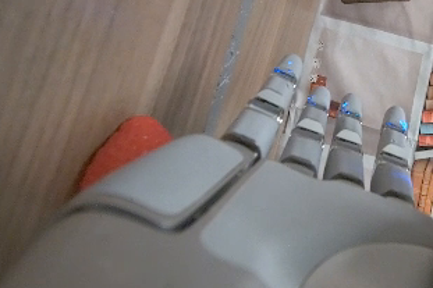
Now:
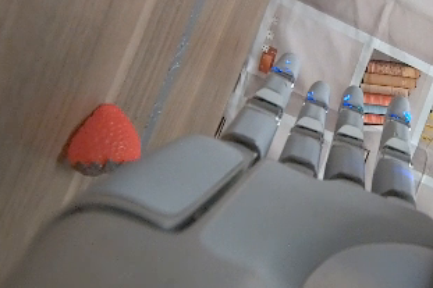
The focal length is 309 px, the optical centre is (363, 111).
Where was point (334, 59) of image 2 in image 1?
[392, 77]
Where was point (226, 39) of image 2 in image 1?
[275, 60]
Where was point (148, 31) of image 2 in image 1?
[190, 13]
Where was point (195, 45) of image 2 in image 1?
[246, 57]
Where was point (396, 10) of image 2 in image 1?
out of view
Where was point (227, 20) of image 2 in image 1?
[276, 34]
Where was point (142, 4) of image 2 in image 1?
out of view
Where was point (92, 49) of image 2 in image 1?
[111, 14]
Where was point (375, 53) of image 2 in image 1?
out of view
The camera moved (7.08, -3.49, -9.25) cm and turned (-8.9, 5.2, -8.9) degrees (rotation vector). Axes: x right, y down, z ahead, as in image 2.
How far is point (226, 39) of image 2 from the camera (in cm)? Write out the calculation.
Same point in image 1: (275, 60)
Lens distortion: small, but non-square pixels can throw off triangulation
Estimated depth ≈ 43.1 cm
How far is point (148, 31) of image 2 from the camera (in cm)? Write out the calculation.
Same point in image 1: (190, 13)
Lens distortion: small, but non-square pixels can throw off triangulation
Estimated depth ≈ 25.2 cm
